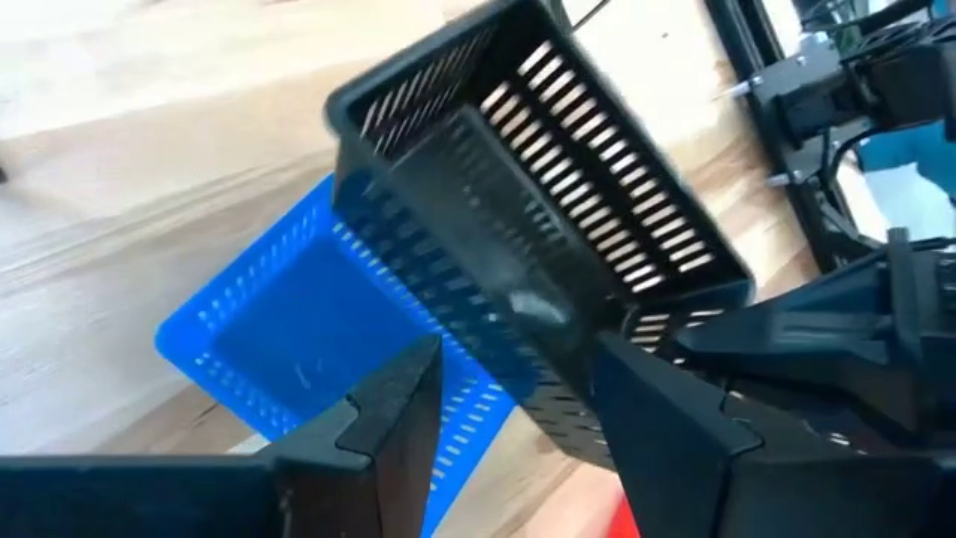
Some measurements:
To make the centring error on the blue basket at [296, 322] worse, should the camera be rotated left or right?
right
Where would the blue basket at [296, 322] land, top or bottom, once the image is given a quarter-turn counterclockwise?
bottom
